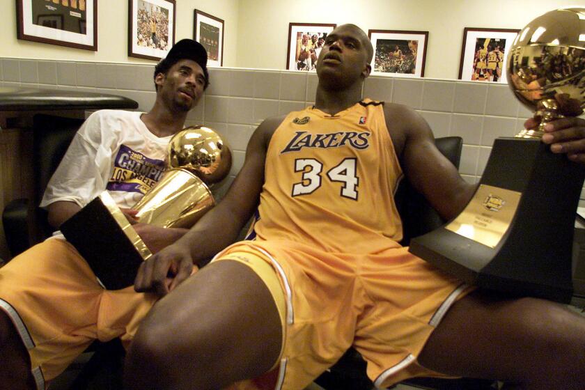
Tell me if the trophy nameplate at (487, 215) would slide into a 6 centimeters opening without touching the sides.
No.

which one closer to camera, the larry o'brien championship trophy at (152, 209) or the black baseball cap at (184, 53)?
larry o'brien championship trophy

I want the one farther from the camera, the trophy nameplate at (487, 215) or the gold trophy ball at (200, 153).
gold trophy ball

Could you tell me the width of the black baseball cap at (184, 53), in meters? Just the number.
0.198

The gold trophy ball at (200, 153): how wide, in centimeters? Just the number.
23.1

